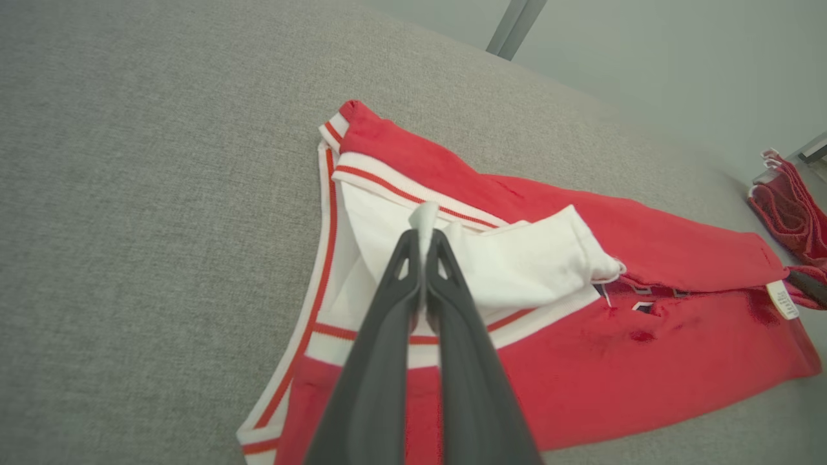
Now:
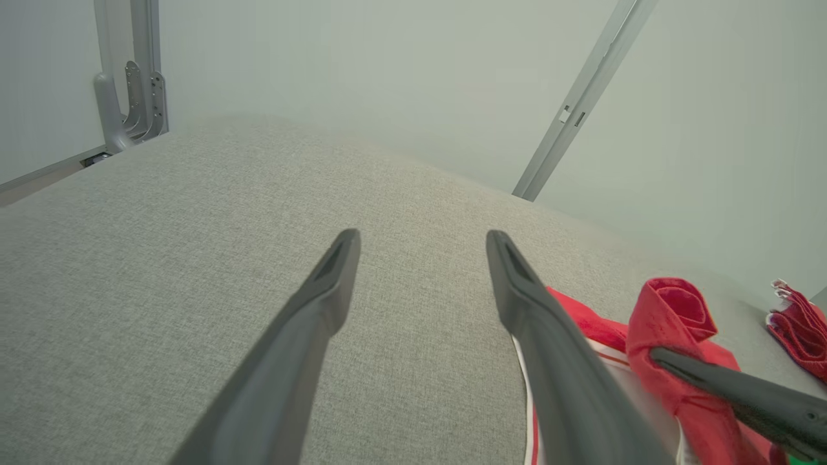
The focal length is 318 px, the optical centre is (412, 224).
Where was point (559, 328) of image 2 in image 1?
on the gripper
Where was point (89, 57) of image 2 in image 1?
out of view
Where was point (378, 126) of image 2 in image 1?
out of view
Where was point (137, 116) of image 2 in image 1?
out of view
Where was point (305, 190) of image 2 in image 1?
[166, 38]
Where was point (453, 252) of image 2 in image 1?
[405, 125]
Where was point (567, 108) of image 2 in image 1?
out of view
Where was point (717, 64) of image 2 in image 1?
out of view
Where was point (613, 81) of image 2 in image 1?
out of view
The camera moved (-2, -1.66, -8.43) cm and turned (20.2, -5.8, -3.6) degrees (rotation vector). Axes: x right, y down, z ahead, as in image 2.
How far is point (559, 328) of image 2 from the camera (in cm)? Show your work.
Match in image 1: it moves with the camera, so can't triangulate
Depth ≈ 7.2 cm
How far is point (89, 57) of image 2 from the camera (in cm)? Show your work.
Match in image 1: out of view, so can't triangulate
Depth ≈ 58.7 cm
